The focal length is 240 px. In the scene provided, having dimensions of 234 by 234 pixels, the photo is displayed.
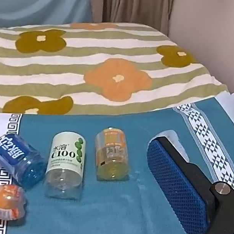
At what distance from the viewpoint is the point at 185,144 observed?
1.725 feet

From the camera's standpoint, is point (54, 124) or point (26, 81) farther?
point (26, 81)

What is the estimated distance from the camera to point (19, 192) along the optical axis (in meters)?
0.323

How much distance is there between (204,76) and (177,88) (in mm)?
166

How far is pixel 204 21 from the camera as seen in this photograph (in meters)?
1.244

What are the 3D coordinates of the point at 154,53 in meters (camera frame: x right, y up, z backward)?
(0.205, 0.320, -1.200)

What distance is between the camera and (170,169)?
0.102 m

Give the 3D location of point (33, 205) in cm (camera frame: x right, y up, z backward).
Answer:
(-12.9, -15.5, -36.4)

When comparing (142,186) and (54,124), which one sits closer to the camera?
(142,186)

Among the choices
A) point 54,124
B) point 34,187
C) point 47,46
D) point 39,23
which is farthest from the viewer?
point 39,23

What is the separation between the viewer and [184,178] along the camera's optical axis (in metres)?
0.092

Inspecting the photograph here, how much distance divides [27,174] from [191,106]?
0.456 meters

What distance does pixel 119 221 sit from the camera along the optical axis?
0.373 metres

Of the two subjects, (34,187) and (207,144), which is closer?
(34,187)

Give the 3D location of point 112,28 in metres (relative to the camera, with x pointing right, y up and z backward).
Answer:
(-0.014, 0.520, -1.345)

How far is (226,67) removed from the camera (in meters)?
1.157

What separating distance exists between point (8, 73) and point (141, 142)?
686 mm

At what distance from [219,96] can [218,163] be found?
0.808ft

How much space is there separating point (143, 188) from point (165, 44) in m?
1.046

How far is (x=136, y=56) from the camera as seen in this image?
1144 millimetres

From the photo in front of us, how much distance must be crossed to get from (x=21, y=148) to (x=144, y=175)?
23.4cm

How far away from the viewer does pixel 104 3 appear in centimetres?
149.9

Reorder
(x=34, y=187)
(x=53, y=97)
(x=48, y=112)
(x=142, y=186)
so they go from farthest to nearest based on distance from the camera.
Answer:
(x=53, y=97) → (x=48, y=112) → (x=142, y=186) → (x=34, y=187)
